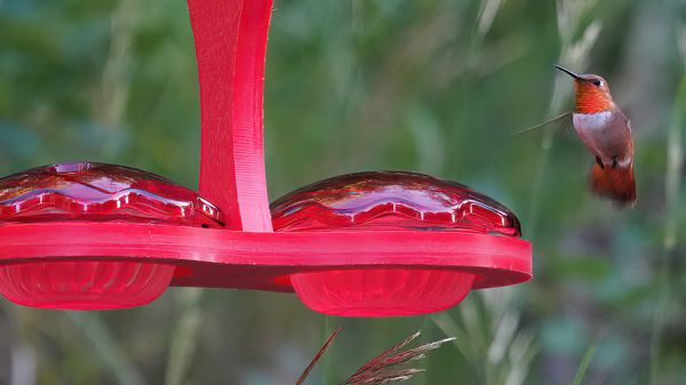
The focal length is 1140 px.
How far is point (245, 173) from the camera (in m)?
0.428
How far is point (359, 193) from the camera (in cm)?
40.7
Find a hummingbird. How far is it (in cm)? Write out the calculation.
Location: (604, 138)
Edges: (584, 74), (624, 203)
Span in the image = √((624 − 584)² + (203 − 74)²) = 135 px
Real span ≈ 6.4 cm
Distance = focal length × real span / span in the image = 1140 × 6.4 / 135 = 54.0 cm
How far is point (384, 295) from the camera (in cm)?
42.5
